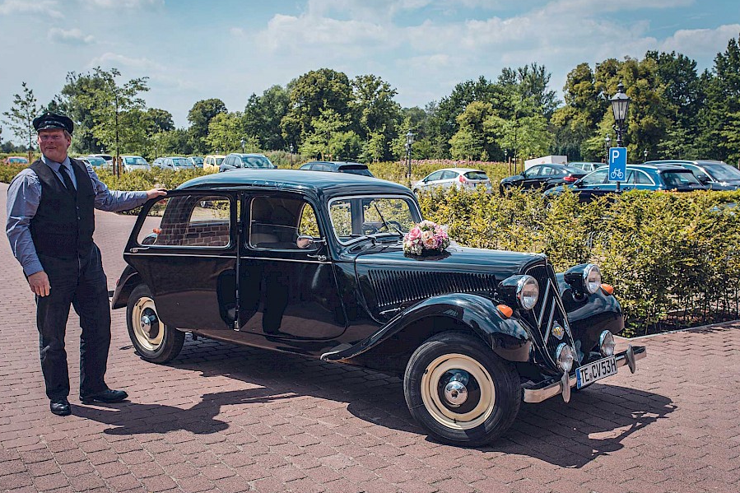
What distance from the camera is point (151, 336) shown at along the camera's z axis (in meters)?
6.65

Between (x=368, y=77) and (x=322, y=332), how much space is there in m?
61.6

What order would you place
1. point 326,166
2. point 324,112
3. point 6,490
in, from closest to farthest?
1. point 6,490
2. point 326,166
3. point 324,112

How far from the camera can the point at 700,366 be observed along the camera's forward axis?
6.60 meters

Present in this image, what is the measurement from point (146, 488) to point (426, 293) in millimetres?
2228

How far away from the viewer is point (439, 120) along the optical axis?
77.7m

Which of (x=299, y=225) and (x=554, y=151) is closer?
(x=299, y=225)

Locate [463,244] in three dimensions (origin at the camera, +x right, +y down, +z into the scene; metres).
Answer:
(1.25, -0.03, 9.77)

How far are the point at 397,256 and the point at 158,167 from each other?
3031cm

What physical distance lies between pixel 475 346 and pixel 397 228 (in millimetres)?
1665

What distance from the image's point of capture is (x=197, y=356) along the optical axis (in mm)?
6910

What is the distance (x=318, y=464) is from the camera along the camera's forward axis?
4392 millimetres

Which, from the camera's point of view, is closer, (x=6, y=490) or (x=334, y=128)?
(x=6, y=490)

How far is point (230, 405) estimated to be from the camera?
5484 mm

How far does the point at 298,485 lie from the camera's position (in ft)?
13.4

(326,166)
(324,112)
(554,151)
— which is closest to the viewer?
(326,166)

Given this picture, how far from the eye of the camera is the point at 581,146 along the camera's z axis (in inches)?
2598

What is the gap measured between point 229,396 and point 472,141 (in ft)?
169

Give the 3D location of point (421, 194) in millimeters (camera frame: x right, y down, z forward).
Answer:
(877, -892, 12459)

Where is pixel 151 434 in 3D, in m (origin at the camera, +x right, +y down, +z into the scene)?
(-1.48, 1.27, 4.84)

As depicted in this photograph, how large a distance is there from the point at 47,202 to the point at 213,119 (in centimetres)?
5012

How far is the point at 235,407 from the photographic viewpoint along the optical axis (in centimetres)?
543

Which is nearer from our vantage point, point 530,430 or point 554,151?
point 530,430
